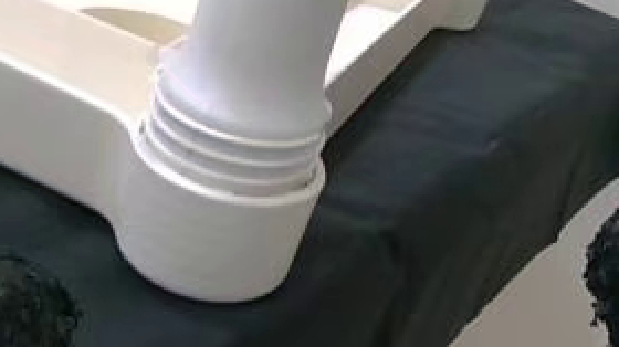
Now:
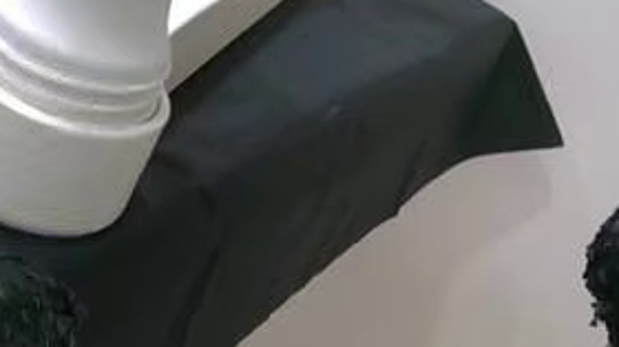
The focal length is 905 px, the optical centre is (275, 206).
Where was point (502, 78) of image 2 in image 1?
out of view
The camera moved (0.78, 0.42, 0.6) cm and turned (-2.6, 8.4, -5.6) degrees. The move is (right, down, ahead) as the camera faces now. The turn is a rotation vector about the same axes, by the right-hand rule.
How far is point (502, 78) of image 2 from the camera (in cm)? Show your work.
Match in image 1: out of view, so can't triangulate
Estimated depth ≈ 65.4 cm
